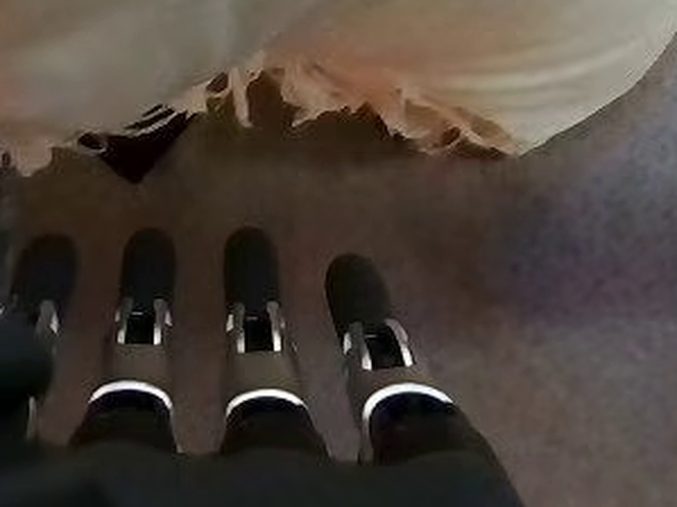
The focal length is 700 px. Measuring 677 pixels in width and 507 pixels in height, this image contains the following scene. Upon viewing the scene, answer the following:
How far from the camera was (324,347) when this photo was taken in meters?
0.46

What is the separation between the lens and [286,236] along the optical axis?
1.460 feet

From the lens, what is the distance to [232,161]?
0.44m

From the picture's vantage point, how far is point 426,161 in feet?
1.35

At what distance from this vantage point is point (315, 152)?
427 millimetres

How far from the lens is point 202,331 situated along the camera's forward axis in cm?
47.8

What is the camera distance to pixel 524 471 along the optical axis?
435 mm
